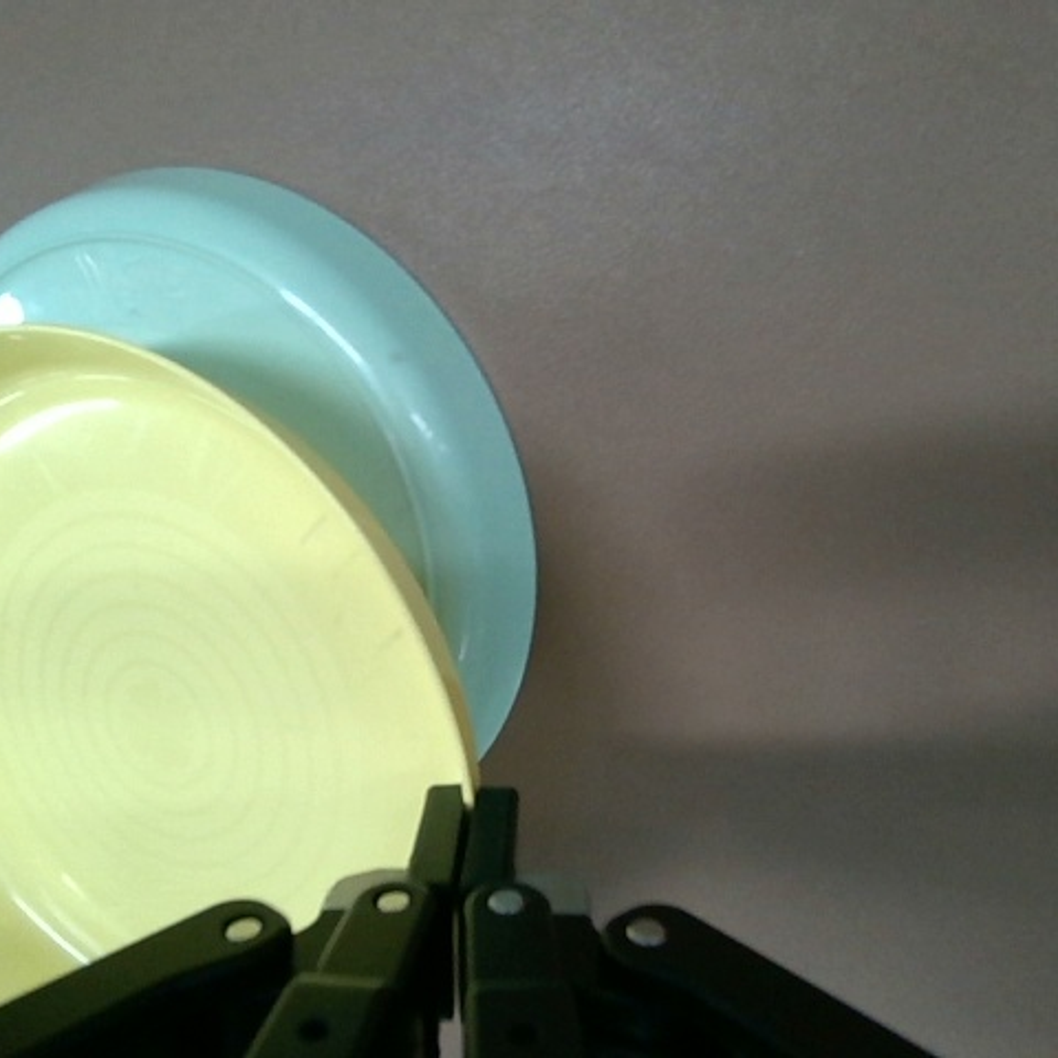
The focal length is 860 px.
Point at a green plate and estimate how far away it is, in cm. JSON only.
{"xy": [355, 375], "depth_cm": 18.2}
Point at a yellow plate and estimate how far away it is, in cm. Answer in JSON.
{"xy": [113, 664], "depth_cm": 19.8}
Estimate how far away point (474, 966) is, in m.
0.100
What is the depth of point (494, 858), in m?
0.132
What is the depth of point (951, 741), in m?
0.168
